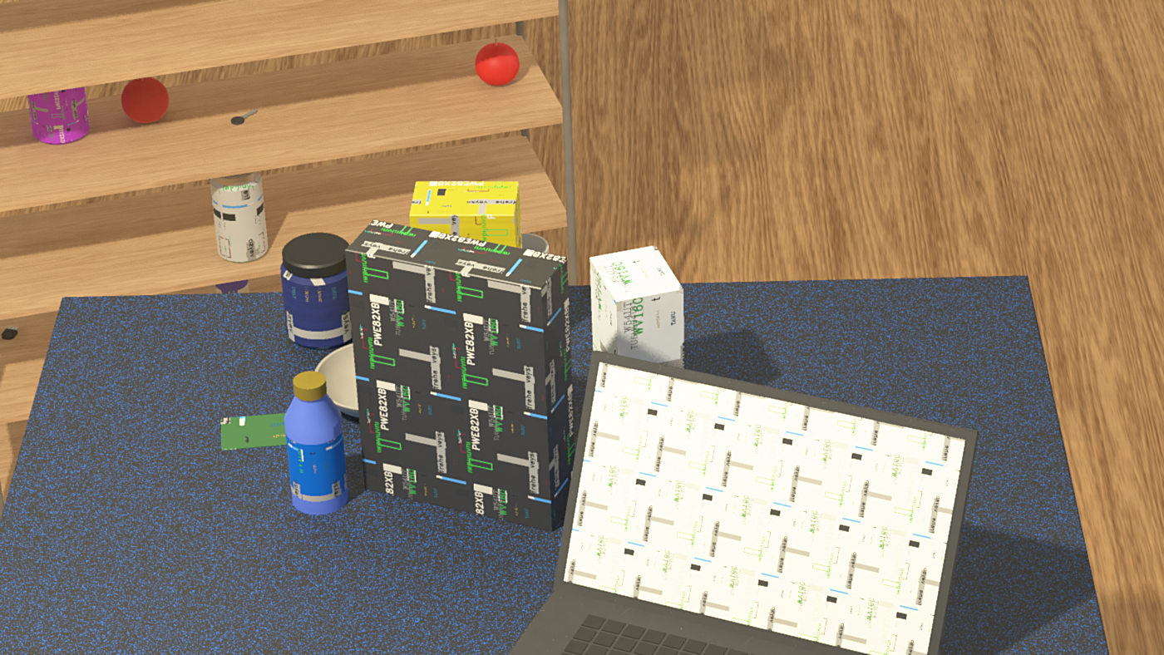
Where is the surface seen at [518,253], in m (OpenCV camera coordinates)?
(-0.056, -0.066, 2.776)

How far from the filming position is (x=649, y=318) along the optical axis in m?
2.920

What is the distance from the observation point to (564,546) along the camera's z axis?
2.768 metres

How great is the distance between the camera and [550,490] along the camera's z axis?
2.842 m

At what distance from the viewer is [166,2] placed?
4.262 m

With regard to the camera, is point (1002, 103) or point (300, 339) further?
point (1002, 103)

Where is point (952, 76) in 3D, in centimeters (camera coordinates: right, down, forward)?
(64.3, -43.5, 543.0)

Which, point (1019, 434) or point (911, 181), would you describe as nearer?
point (1019, 434)

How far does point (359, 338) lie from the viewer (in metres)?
2.838

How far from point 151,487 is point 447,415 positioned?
30.9 centimetres

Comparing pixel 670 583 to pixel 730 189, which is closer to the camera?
pixel 670 583

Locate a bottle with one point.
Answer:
[315, 447]

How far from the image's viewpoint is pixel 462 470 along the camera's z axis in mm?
2871

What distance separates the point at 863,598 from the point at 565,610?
26.7 centimetres

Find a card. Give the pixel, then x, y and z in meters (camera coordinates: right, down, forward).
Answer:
(253, 431), at (-0.317, 0.101, 3.017)

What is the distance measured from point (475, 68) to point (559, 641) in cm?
177.7

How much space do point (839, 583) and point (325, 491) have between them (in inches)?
19.99

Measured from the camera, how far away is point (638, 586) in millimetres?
2743

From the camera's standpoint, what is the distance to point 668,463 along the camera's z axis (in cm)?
272.7
